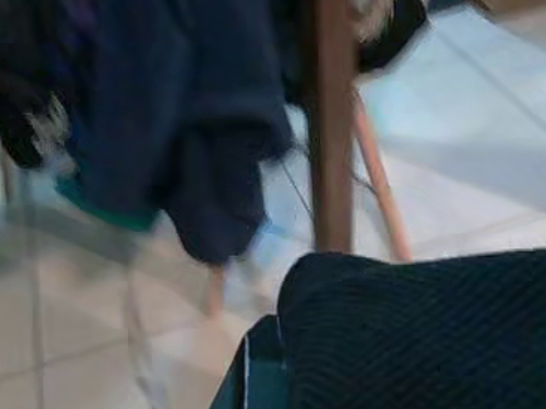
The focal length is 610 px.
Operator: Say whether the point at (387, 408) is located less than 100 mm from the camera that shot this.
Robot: Yes.
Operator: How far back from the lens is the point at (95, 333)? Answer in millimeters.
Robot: 1003 mm.
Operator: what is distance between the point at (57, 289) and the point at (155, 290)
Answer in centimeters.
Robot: 18.5 cm.
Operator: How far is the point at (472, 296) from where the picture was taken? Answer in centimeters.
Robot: 6.8 cm.
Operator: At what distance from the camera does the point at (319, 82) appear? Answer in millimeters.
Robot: 604 mm.
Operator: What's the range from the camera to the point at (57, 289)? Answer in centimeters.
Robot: 108.1 cm.
